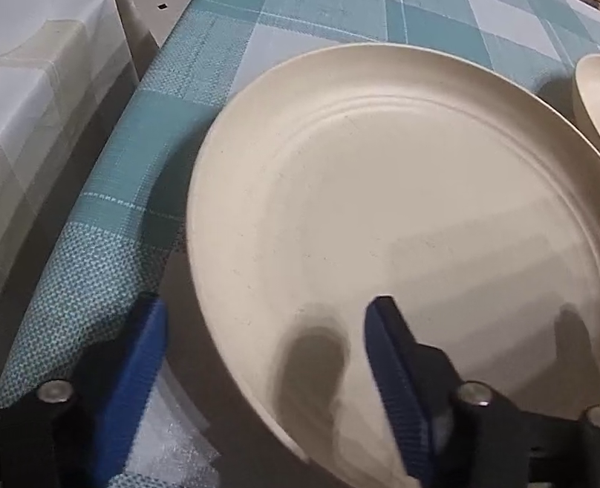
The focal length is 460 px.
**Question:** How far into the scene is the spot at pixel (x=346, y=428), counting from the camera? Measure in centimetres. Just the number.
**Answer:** 14.2

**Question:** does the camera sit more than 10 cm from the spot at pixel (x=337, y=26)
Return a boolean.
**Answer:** true

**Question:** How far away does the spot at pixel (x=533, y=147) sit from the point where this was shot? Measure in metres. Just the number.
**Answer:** 0.232

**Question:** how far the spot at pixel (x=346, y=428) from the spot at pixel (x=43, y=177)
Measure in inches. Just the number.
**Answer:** 14.3

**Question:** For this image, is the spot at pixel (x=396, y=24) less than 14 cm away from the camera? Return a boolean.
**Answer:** false

